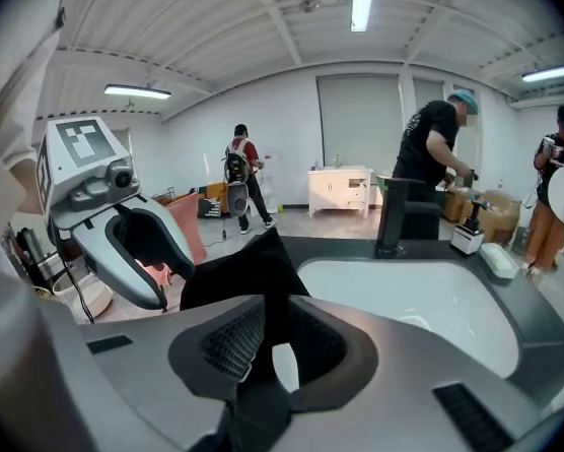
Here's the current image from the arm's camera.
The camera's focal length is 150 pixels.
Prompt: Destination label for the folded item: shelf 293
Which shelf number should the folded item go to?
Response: It should go to shelf 293.

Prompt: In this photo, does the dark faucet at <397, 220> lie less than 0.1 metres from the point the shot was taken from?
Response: Nope

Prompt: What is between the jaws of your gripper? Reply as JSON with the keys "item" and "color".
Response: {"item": "cloth-like material", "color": "black"}

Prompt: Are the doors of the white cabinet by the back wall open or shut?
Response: The white cabinet's doors look shut.

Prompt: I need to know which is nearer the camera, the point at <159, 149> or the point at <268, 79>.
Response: The point at <268, 79>

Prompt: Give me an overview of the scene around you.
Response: You are in a bright room with white walls and strip lights on the ceiling, beside a dark counter with a white basin set into it. Another robotic gripper is visible on the left. Several people are in the room, including one facing away near the back and one in a cap leaning over on the right.

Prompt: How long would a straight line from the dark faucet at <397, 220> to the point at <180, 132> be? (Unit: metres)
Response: 4.79 metres

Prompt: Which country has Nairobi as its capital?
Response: Kenya

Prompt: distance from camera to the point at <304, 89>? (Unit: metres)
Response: 2.21 metres

